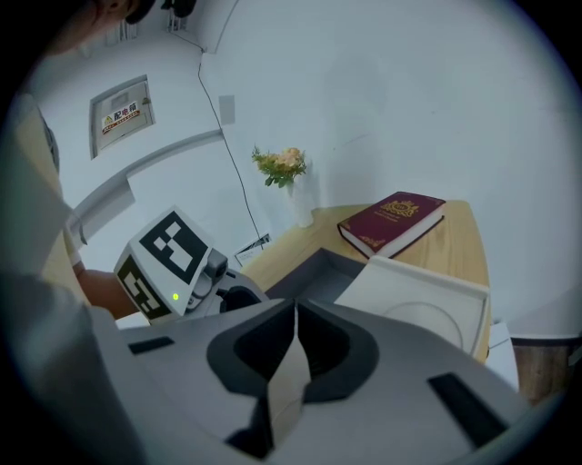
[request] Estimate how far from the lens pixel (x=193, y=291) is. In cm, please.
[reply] 11 cm
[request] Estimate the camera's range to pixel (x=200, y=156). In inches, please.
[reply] 28 in
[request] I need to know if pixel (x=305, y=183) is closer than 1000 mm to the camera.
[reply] yes
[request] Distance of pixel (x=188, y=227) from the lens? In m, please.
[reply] 0.12 m
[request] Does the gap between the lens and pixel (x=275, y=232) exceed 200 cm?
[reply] no
